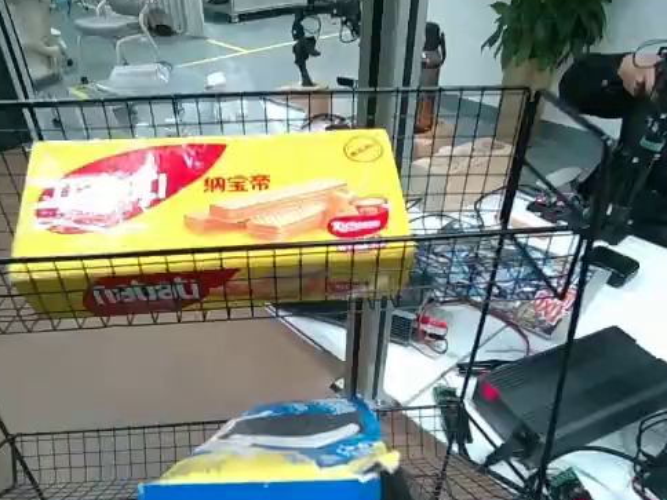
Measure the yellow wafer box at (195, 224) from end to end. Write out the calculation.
Real size ≈ 19.6 cm
Edge pixels: (15, 231), (406, 216)
Apparent size = √((406 - 15)² + (231 - 216)²) = 391 px
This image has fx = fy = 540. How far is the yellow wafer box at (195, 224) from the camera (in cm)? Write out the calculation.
Distance from the camera = focal length · real size / apparent size = 540 · 19.6 / 391 = 27.1 cm
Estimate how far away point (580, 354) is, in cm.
71.6
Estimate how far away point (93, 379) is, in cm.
73.7
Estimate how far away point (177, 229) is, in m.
0.268
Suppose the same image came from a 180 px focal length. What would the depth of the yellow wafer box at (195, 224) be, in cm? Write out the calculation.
Distance from the camera = focal length · real size / apparent size = 180 · 19.6 / 391 = 9.0 cm
